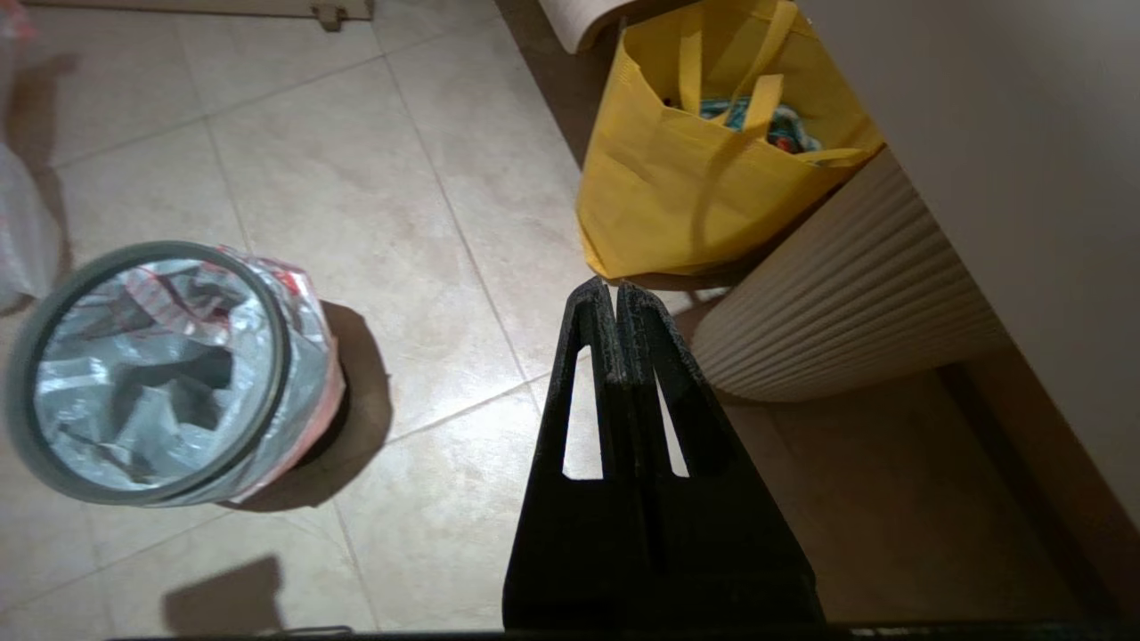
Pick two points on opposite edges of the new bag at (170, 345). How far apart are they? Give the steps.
True span ≈ 26.4 cm
Opposite edges: (161, 242), (185, 506)
Apparent span = √((185 - 161)² + (506 - 242)²) = 265 px
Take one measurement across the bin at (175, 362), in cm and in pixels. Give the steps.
True span ≈ 26.2 cm
Opposite edges: (175, 240), (175, 507)
Apparent span = 507 - 240 = 267 px
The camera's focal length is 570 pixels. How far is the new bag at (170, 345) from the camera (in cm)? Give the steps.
Depth = focal length × true span / apparent span = 570 × 26.4 / 265 = 56.8 cm
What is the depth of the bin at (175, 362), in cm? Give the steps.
Depth = focal length × true span / apparent span = 570 × 26.2 / 267 = 55.9 cm
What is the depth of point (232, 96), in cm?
90.8
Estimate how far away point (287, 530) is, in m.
0.760
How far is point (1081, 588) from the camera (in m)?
0.777
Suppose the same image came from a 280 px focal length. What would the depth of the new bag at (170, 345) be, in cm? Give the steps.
Depth = focal length × true span / apparent span = 280 × 26.4 / 265 = 27.9 cm
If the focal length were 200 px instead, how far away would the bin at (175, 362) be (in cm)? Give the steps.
Depth = focal length × true span / apparent span = 200 × 26.2 / 267 = 19.6 cm
